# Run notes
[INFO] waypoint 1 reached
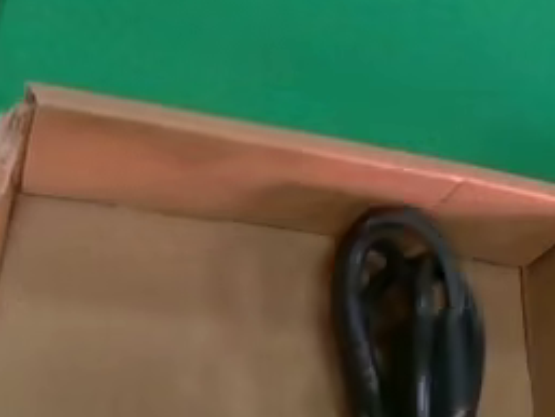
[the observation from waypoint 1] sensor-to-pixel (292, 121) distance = 29.9 cm
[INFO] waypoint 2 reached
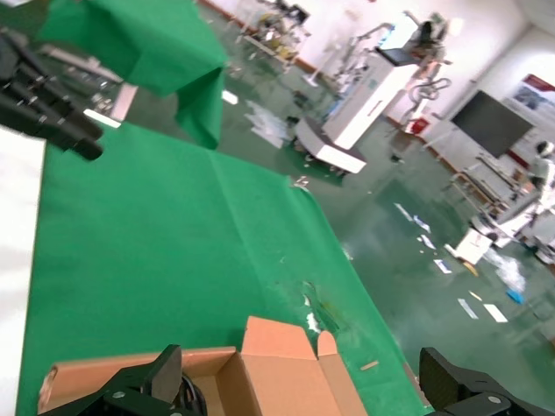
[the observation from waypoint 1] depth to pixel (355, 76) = 31.5 cm
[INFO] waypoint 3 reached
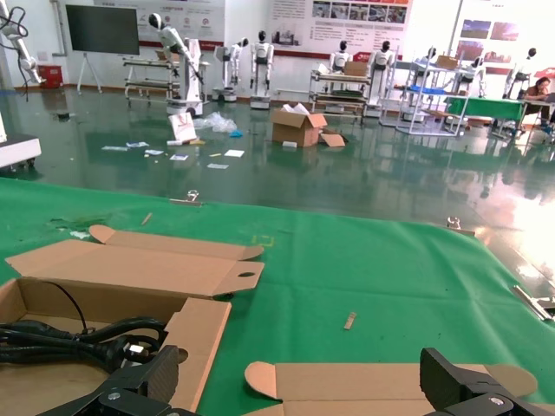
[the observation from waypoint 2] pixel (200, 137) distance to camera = 146.0 cm
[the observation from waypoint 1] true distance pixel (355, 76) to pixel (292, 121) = 3.4 cm
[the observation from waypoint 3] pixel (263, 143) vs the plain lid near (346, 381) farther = pixel (263, 143)
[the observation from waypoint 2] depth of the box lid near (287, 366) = 43.3 cm
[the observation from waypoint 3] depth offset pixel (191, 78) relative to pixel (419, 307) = 464.5 cm
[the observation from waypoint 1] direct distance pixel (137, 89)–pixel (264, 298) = 8.0 cm
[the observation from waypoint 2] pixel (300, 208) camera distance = 82.5 cm
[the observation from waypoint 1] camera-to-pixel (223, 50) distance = 30.2 cm
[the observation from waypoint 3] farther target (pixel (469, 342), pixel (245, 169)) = pixel (245, 169)
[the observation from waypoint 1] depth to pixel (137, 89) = 28.6 cm
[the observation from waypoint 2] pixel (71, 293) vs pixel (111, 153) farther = pixel (111, 153)
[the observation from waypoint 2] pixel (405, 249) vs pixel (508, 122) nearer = pixel (405, 249)
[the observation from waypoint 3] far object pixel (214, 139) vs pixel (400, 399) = pixel (214, 139)
